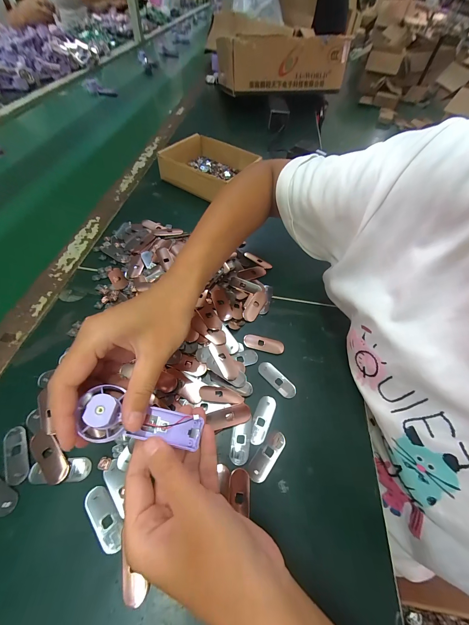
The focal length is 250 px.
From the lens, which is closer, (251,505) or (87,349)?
(87,349)

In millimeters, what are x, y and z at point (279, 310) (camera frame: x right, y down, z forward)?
(62, -3, 348)

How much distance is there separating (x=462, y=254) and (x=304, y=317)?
186 mm

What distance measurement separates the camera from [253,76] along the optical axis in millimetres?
767

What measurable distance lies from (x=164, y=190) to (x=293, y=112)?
62.1 cm

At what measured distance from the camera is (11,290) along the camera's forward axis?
0.657 m

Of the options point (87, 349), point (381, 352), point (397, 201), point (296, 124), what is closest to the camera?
point (87, 349)

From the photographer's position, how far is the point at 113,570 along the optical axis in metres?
0.192

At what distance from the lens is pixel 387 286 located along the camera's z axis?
0.736 ft

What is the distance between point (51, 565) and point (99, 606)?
0.047 meters

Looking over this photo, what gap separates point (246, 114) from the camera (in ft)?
2.600

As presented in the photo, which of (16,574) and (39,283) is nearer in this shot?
(16,574)

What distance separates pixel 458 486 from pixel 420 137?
272mm

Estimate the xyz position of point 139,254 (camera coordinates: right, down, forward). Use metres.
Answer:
(-0.145, -0.089, 0.381)

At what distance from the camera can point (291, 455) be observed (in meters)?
0.245

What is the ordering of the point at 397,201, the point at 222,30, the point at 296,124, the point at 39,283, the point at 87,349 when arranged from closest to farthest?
the point at 87,349, the point at 397,201, the point at 39,283, the point at 296,124, the point at 222,30

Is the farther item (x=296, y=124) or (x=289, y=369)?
(x=296, y=124)

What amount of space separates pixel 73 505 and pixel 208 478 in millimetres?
120

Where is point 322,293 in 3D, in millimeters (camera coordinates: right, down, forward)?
(145, -32, 411)

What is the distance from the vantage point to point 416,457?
0.220m

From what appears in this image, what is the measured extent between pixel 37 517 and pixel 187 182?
0.508 m

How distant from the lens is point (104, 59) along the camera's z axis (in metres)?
1.068

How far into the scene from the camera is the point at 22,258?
62.7cm
